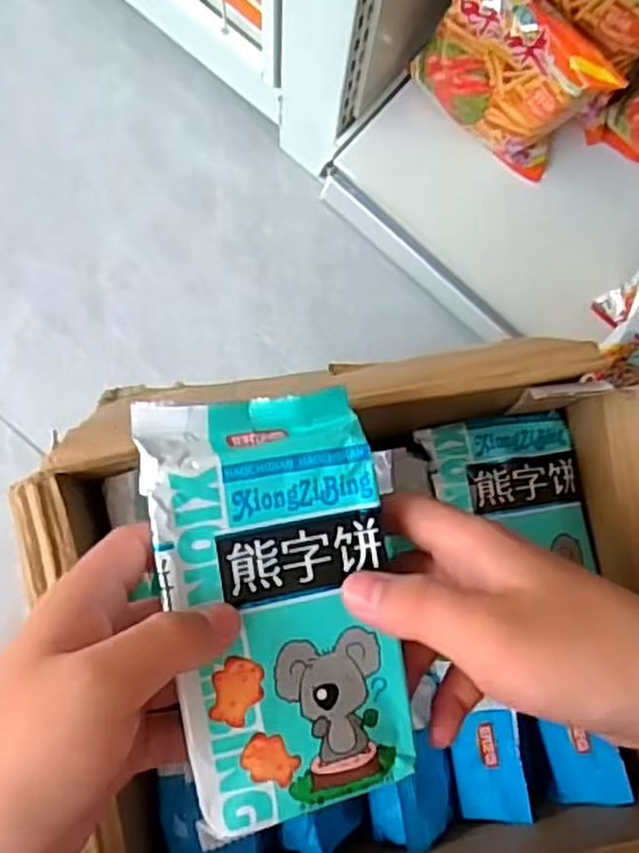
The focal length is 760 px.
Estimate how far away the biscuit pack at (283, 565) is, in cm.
28.7
